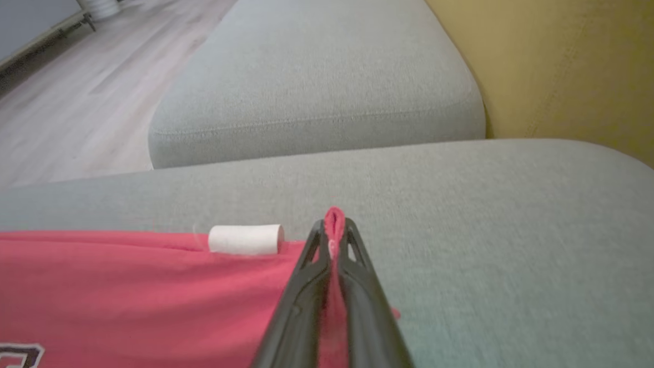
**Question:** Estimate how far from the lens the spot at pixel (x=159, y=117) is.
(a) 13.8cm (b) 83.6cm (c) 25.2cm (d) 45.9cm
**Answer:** d

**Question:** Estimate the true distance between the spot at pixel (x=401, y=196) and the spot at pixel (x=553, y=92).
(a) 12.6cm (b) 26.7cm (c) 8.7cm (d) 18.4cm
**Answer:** b

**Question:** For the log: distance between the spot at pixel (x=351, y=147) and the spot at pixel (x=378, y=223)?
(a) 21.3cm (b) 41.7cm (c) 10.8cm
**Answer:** a

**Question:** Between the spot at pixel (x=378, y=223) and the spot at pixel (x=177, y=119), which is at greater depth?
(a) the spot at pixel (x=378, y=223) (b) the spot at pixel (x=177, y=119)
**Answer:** b

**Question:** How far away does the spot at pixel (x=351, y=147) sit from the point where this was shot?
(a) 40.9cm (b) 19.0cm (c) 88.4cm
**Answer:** a

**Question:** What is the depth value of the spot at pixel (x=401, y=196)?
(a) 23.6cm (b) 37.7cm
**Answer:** a

